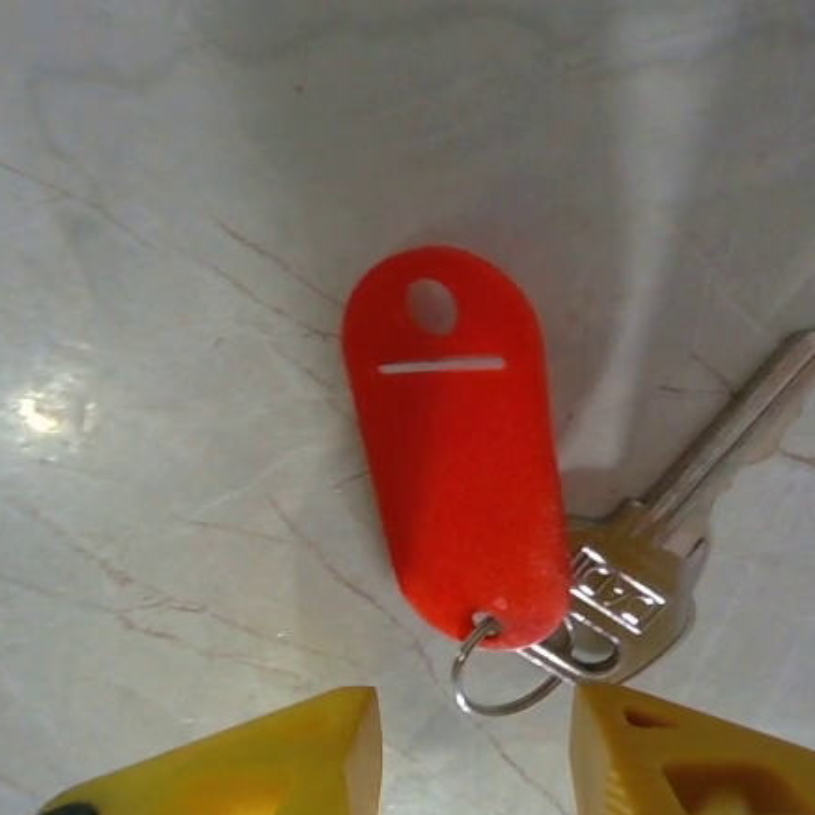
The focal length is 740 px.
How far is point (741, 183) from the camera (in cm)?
7.6
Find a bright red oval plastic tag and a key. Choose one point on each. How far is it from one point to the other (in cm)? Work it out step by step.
Bright red oval plastic tag: pixel (454, 414), depth ~ 7.8 cm
Key: pixel (640, 558), depth ~ 9.0 cm
Difference in the image plane ~ 2.9 cm
Depth difference = 9.0 - 7.8 = 1.2 cm
Total distance = sqrt(difference in the image plane**2 + depth difference**2) = sqrt(2.9**2 + 1.2**2) = 3.1 cm
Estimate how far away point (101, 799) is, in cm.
6.5
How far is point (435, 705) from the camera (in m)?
0.101
